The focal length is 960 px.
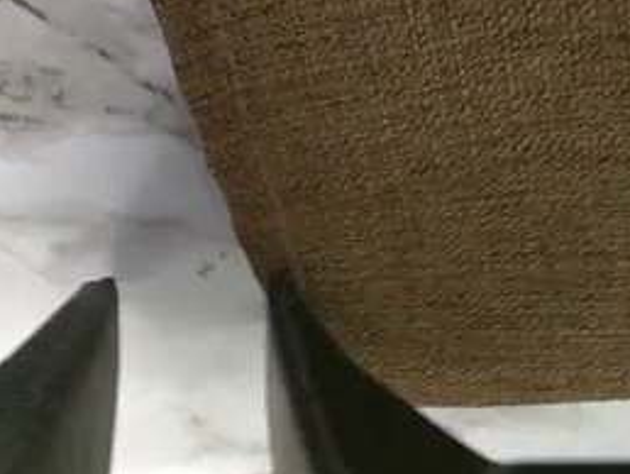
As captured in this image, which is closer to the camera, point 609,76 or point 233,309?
point 609,76

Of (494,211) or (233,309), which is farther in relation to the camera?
(233,309)

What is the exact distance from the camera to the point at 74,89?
5.21 inches

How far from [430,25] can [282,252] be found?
0.142 feet

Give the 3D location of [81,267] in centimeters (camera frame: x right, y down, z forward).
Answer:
(-3.8, 0.5, 15.5)

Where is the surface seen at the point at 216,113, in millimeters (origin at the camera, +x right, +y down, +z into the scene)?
(-14, -17, 130)

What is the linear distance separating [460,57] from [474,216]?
2.5 centimetres

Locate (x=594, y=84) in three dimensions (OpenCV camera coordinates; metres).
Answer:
(0.034, -0.019, 0.120)

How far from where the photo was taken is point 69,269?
0.156m

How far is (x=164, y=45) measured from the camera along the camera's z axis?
4.96 inches

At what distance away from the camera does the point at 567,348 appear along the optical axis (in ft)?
0.486

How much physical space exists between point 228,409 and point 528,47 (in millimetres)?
89

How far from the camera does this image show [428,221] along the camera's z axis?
0.136 m

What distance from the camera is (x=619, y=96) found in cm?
12.0

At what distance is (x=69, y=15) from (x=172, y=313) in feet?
0.183

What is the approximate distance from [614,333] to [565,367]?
0.033ft

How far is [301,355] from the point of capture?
0.366ft

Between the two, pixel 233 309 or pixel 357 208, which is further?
pixel 233 309

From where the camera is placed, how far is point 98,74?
5.13 inches

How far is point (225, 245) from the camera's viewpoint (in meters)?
0.149

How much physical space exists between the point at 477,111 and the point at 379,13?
0.73 inches
